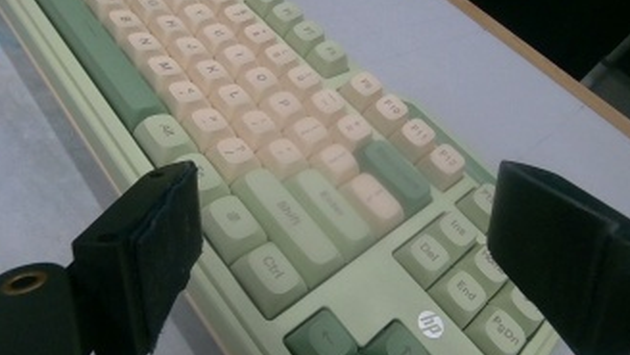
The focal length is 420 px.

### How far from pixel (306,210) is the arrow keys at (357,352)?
5.5cm

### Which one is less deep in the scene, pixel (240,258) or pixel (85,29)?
Pixel (240,258)

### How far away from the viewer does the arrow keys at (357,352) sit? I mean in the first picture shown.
13.9cm

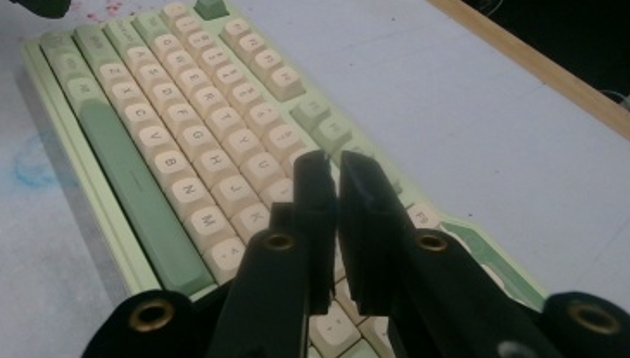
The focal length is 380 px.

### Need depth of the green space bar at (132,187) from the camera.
16.8cm

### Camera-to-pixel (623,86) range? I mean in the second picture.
136.1cm

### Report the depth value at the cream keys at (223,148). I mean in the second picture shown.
19.7cm

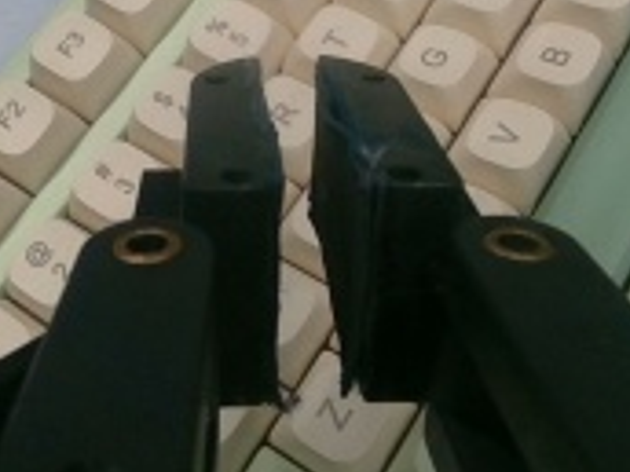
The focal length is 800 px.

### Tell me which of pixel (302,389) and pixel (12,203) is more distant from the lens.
Pixel (12,203)

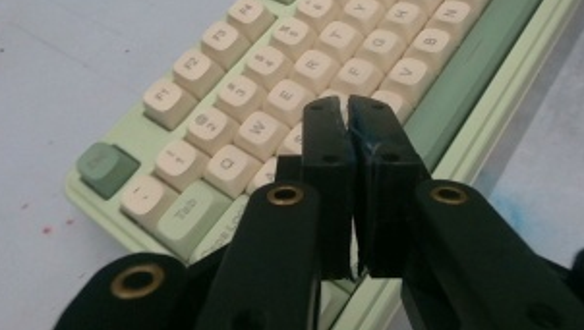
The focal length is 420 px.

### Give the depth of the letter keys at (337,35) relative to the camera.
18.5cm

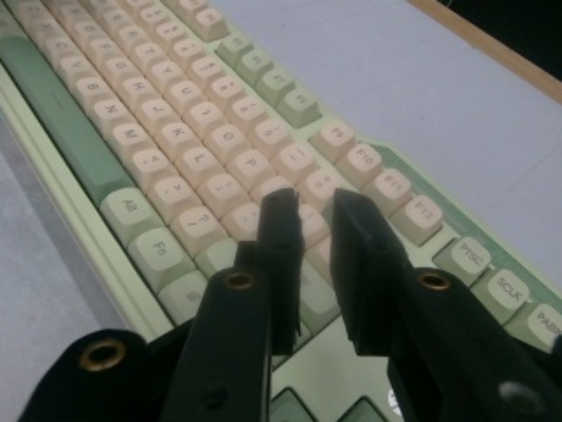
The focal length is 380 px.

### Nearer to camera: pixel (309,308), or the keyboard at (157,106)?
Pixel (309,308)

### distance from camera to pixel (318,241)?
15.9cm

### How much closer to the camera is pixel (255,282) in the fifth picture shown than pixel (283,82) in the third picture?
8.1cm

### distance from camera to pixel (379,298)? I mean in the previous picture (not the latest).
13.6cm

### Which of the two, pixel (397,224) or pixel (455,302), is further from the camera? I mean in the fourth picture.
Pixel (397,224)

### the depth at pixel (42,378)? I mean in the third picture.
6.0cm

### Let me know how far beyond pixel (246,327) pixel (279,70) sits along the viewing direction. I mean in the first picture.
7.4cm

